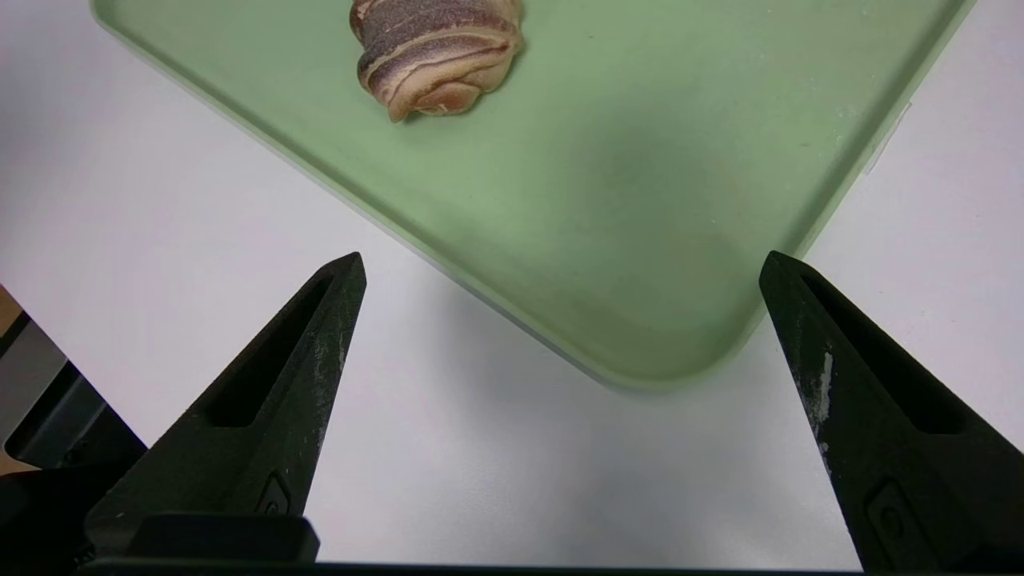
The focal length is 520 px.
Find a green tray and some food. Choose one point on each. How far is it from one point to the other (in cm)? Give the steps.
Green tray: pixel (659, 157), depth ≈ 19.8 cm
Food: pixel (442, 45), depth ≈ 18.7 cm
Gap in the image plane ≈ 9.0 cm
Depth gap = 19.8 − 18.7 = 1.1 cm
Distance = √(gap in the image plane² + depth gap²) = √(9.0² + 1.1²) = 9.1 cm
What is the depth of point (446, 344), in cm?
20.6
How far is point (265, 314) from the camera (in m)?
0.230
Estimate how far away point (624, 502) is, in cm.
17.8
